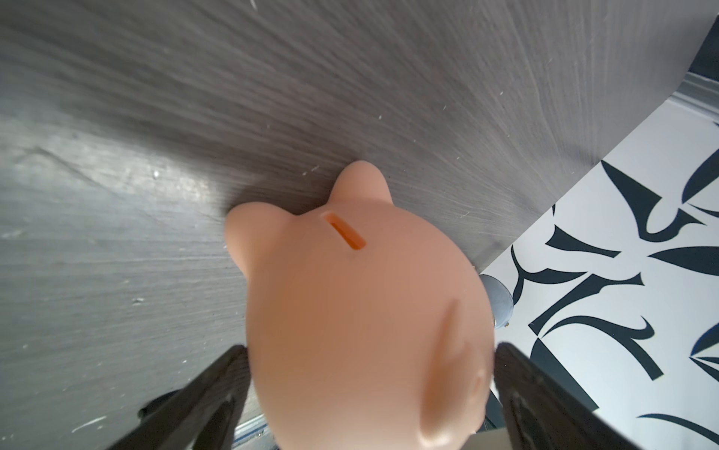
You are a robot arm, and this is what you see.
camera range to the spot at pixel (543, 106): 20.2 cm
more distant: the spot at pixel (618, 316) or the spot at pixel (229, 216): the spot at pixel (618, 316)
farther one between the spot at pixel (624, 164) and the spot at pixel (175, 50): the spot at pixel (624, 164)
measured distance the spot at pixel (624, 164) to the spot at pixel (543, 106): 45.7 cm
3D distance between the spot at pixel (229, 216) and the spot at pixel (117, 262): 4.5 cm
